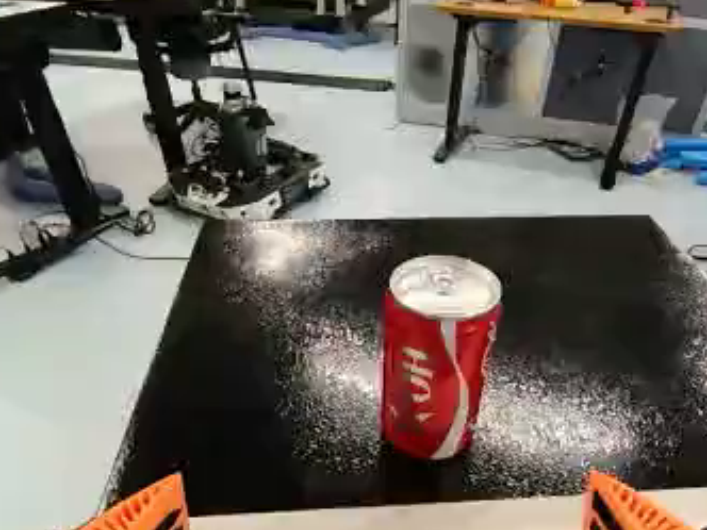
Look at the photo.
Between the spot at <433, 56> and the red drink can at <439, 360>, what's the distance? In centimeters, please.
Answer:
about 327 cm
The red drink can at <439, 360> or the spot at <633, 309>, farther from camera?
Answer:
the spot at <633, 309>
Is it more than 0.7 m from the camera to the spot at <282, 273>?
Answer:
no
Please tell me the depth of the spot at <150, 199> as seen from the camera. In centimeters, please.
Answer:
about 248 cm
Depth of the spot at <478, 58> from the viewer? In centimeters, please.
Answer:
about 307 cm
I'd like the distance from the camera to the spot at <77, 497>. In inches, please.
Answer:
about 45 in
